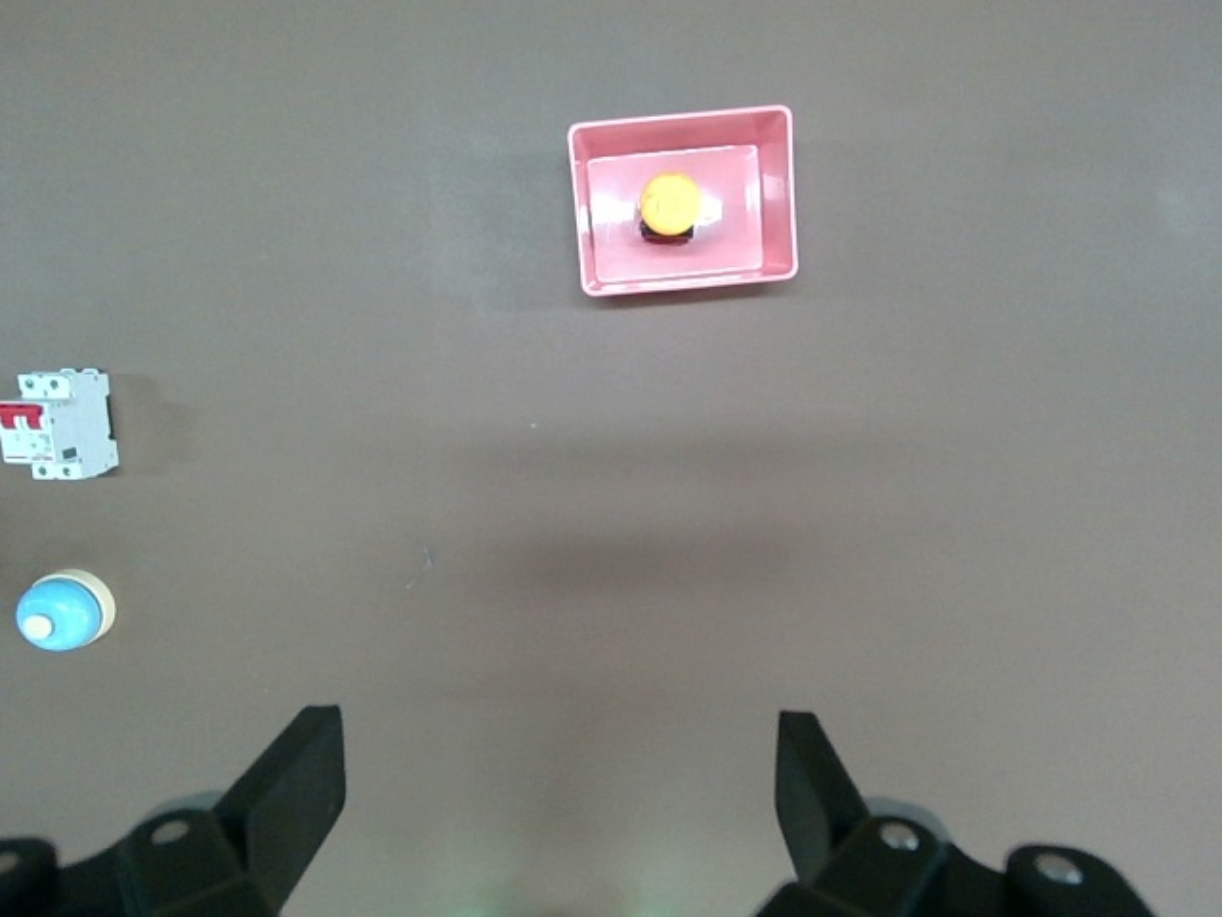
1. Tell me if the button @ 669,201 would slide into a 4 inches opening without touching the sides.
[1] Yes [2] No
1
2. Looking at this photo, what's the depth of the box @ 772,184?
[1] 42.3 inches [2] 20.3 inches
2
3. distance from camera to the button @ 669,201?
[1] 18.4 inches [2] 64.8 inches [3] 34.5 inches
1
